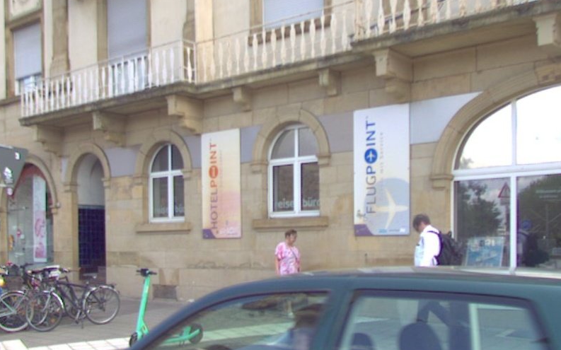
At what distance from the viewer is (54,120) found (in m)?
17.3

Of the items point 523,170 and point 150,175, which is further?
point 150,175

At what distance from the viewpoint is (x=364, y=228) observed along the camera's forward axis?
12.8 metres

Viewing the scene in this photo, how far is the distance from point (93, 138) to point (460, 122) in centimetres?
961

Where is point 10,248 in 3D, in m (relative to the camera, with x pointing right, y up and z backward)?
(-8.04, -2.11, -20.39)

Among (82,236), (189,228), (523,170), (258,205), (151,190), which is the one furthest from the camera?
(82,236)

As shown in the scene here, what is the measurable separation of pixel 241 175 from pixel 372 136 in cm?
308

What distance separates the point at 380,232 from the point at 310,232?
1535mm

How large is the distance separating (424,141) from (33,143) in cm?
1055

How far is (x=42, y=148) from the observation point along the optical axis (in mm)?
18951

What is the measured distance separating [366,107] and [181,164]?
304 inches

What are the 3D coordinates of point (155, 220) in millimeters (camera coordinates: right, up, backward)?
(-2973, -1044, -16498)

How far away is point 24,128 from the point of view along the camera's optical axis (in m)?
18.1

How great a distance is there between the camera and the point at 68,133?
18433 millimetres

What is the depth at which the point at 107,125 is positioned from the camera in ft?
54.4

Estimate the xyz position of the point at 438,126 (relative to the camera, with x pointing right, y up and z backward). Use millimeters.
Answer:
(2590, 743, -12101)

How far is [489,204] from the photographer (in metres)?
16.4

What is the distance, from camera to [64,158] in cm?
1846

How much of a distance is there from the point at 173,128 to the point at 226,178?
76.7 inches

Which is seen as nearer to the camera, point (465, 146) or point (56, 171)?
point (465, 146)

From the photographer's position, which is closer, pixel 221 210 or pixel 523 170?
pixel 523 170

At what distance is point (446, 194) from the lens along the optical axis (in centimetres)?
1195

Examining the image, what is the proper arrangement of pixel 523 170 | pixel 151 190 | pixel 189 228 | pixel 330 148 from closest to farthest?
pixel 523 170, pixel 330 148, pixel 189 228, pixel 151 190
